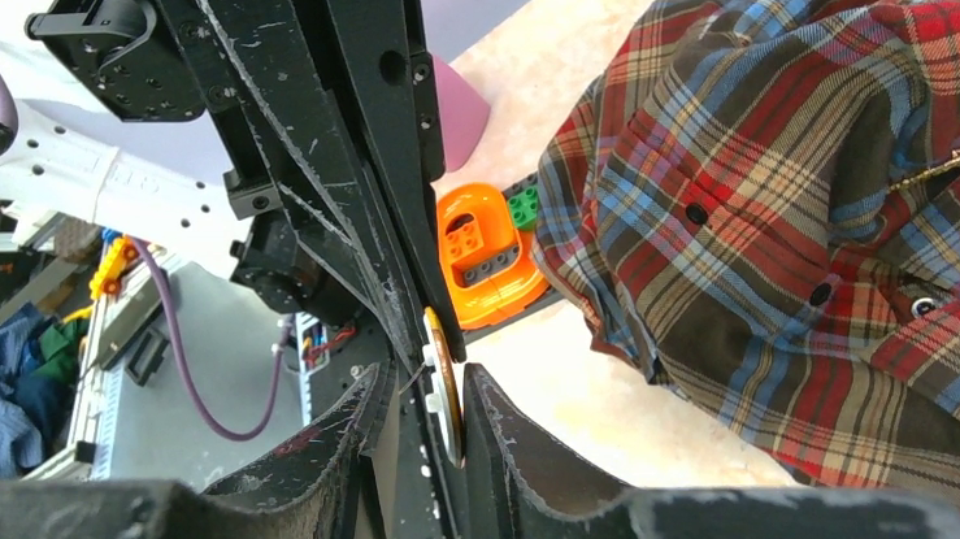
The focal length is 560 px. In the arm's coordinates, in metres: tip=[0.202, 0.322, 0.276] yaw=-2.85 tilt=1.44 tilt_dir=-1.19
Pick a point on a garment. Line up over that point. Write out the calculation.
Garment: pixel (764, 248)
Spot straight below the gripper: (430, 376)
Error right in the image ≈ 0.091 m
Error up in the image ≈ 0.102 m
Image right, in the arm's axes = (cos(yaw), sin(yaw)) = (cos(-2.85), sin(-2.85)) = (-0.958, -0.287)
Image up, in the arm's axes = (-sin(yaw), cos(yaw)) = (0.287, -0.958)
Move = error right × image right + error up × image up = 0.091 × (-0.958, -0.287) + 0.102 × (0.287, -0.958) = (-0.058, -0.124) m
Target = tip + move = (0.202, 0.322) + (-0.058, -0.124) = (0.144, 0.198) m
Length of the move = √((-0.058)² + (-0.124)²) = 0.137 m
Lined up already (within 0.02 m)? 0.137 ≥ 0.02, so no
